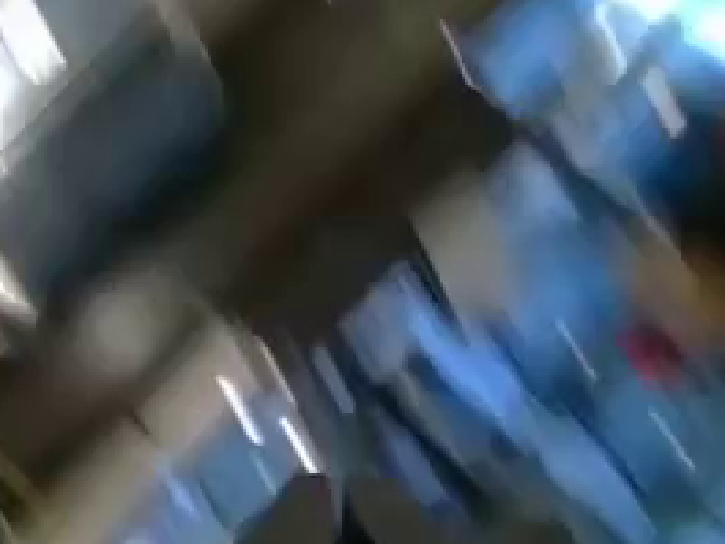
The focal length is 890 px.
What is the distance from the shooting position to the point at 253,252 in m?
2.736

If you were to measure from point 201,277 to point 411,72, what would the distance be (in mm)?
902

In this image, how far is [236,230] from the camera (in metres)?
2.744

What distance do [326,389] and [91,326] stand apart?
75.5 centimetres

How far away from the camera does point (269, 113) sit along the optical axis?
9.188 ft

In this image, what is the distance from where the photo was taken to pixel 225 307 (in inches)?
106.58

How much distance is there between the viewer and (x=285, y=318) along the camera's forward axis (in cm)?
270.9

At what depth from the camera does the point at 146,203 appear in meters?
2.745

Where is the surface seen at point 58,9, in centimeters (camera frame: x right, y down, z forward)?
(-83.9, -72.0, 242.6)

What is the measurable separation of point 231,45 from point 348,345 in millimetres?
1011

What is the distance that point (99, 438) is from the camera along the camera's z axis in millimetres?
2621

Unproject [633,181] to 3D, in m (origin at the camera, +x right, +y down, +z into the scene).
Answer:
(0.783, -0.257, 2.752)

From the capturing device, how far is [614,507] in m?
2.622

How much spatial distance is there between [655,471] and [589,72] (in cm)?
119.9

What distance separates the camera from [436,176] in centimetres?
278.1

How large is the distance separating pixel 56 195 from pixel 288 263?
0.747m

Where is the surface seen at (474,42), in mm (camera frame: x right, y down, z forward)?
(328, -693, 2838)
